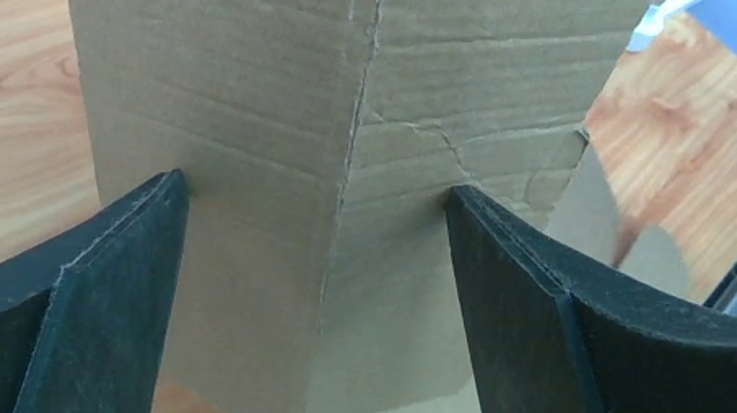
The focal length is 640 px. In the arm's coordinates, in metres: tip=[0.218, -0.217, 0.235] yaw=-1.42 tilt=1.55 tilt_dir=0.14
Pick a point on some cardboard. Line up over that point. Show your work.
Cardboard: at (337, 21)
Going straight down, the gripper lands at: (314, 192)
Gap right in the image ≈ -0.009 m (measured parallel to the ground, though from here the point appears right of the landing spot)
Gap up in the image ≈ 0.004 m
Image right, in the arm's axes = (cos(yaw), sin(yaw)) = (cos(-1.42), sin(-1.42)) = (0.150, -0.989)
Image up, in the arm's axes = (-sin(yaw), cos(yaw)) = (0.989, 0.150)
Move = gap right * image right + gap up * image up = -0.009 * (0.150, -0.989) + 0.004 * (0.989, 0.150) = (0.003, 0.010) m
Target = tip + move = (0.218, -0.217) + (0.003, 0.010) = (0.221, -0.207) m
Length of the move = sqrt(0.003^2 + 0.010^2) = 0.010 m
Lined up already (within 0.02 m)? 0.010 < 0.02, so yes
